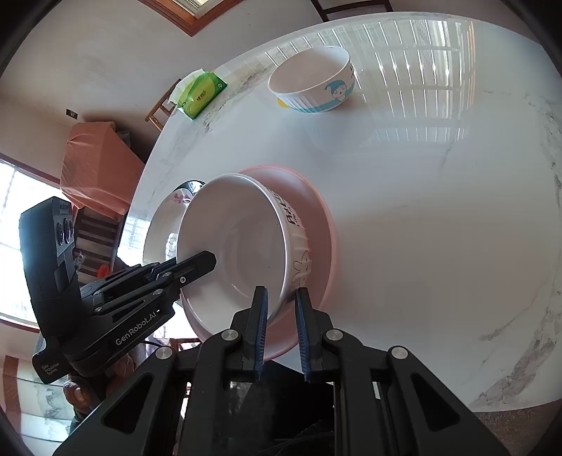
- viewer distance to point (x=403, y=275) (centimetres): 16
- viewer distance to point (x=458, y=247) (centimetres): 14
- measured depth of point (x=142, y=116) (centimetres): 153
